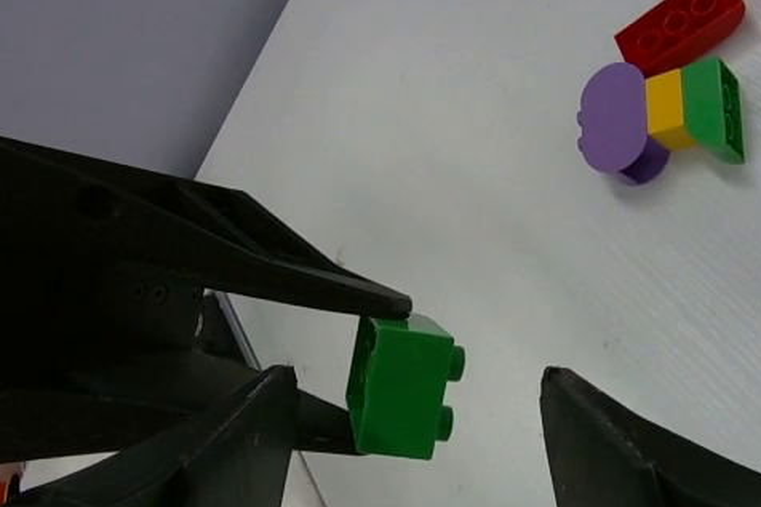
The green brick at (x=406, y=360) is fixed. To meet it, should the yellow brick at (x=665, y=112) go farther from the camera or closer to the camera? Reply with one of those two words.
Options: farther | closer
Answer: closer
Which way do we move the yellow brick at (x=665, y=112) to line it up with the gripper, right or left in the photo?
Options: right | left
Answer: left
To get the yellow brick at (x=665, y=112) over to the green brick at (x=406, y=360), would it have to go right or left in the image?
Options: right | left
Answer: left
